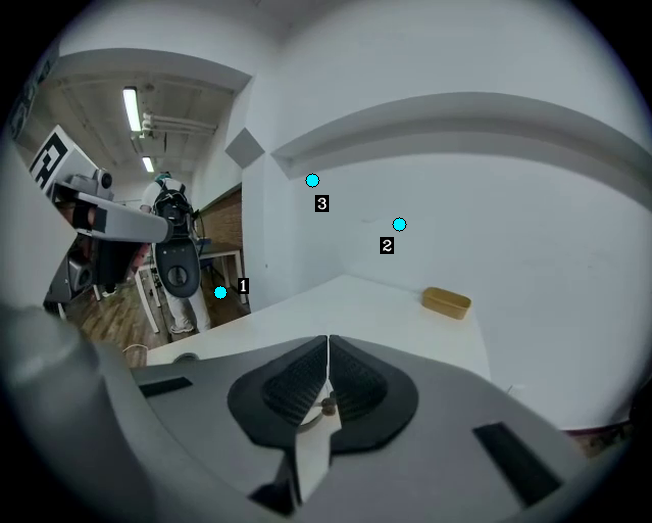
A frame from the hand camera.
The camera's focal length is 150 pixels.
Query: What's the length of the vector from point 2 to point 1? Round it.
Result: 2.81 m
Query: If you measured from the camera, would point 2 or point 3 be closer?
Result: point 2
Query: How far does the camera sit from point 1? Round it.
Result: 2.33 m
